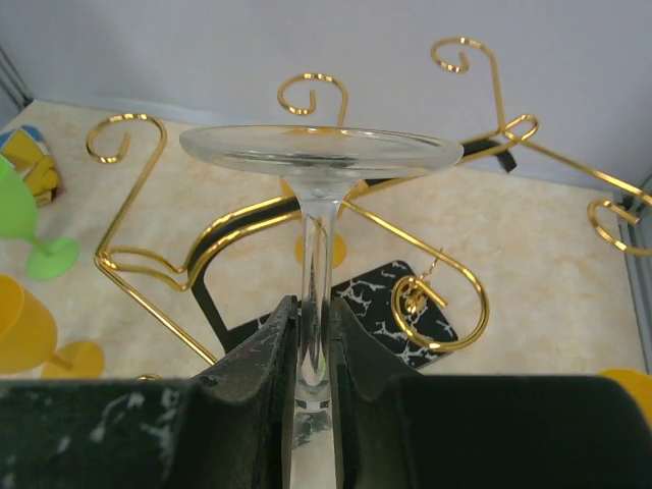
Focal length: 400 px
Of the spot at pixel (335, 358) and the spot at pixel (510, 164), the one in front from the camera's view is the spot at pixel (335, 358).
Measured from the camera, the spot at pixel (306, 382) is 12.3 centimeters away.
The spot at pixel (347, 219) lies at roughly 61.3 centimeters from the camera.
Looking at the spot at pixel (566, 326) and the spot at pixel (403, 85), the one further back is the spot at pixel (403, 85).
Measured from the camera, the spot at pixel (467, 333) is 50.1 centimeters away.
